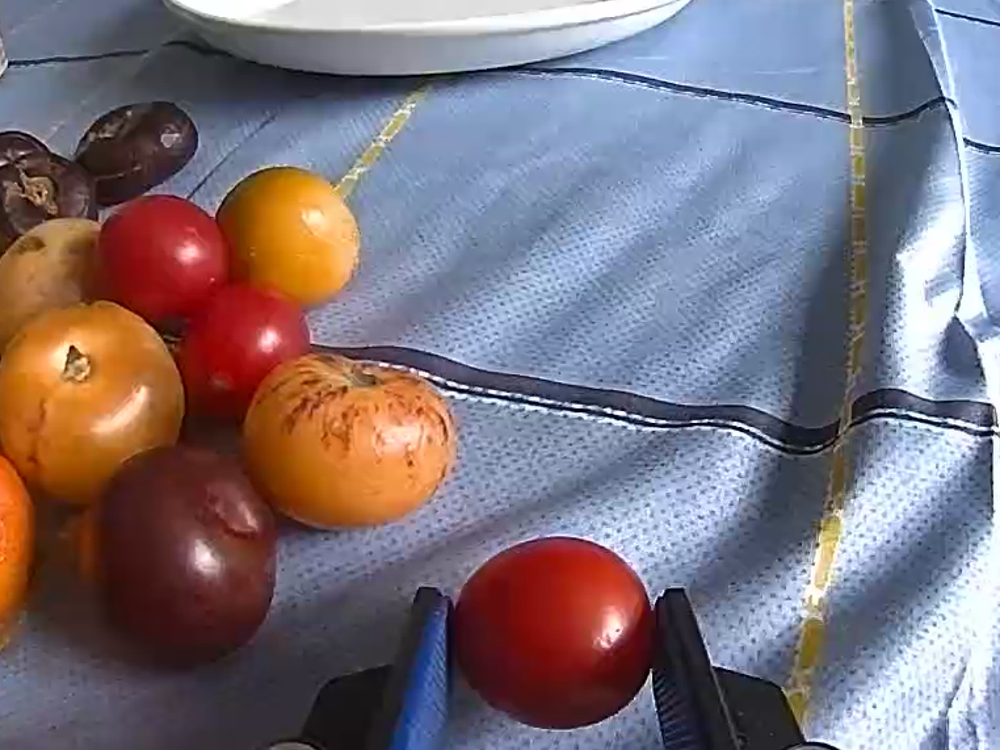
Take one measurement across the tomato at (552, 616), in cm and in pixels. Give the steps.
True size ≈ 3.0 cm
Edges: (552, 536), (552, 730)
Size in pixels = 730 - 536 = 194 px
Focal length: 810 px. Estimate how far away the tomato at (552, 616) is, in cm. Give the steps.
Depth = focal length · true size / size in pixels = 810 · 3.0 / 194 = 12.5 cm
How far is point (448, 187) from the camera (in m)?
0.243
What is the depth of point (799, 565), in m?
0.149
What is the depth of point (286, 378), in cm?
14.9
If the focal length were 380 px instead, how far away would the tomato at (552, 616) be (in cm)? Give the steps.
Depth = focal length · true size / size in pixels = 380 · 3.0 / 194 = 5.9 cm
